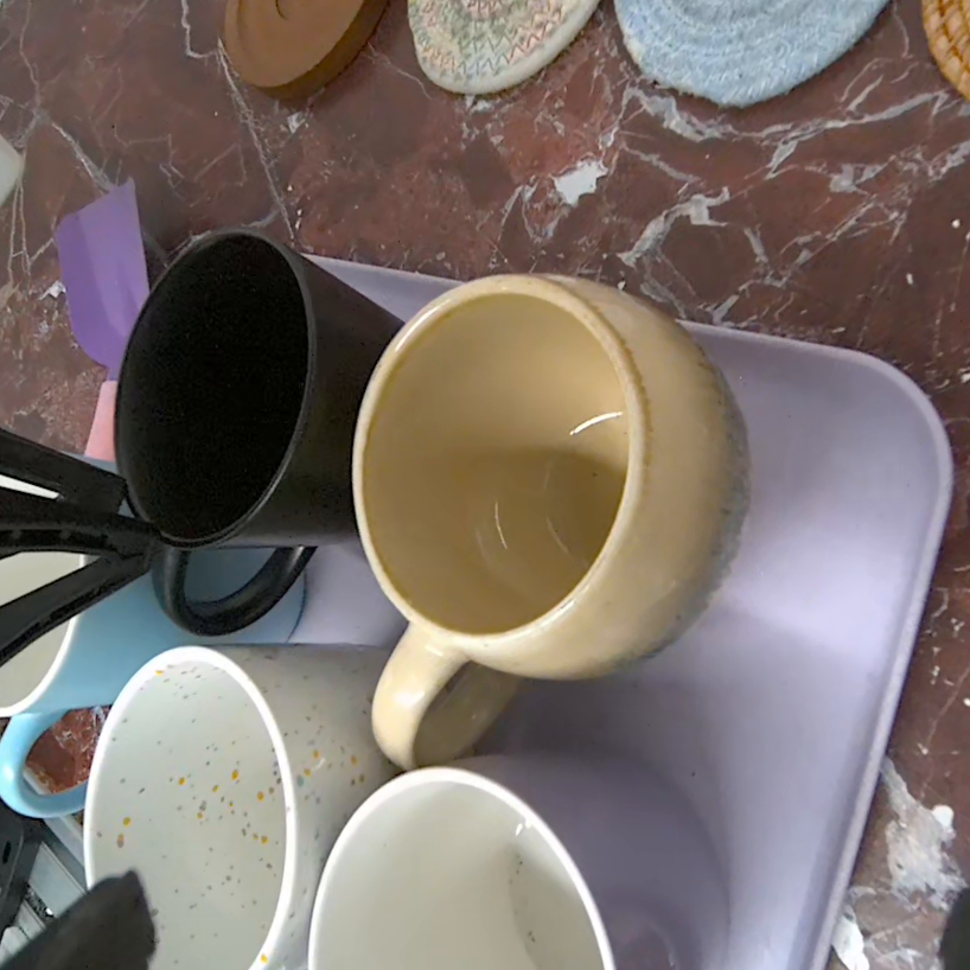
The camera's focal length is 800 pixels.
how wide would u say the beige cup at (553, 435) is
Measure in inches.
About 4 in
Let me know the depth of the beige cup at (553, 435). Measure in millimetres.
About 261 mm
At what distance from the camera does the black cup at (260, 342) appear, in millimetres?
About 271 mm
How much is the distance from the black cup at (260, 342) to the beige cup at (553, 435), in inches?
About 4 in
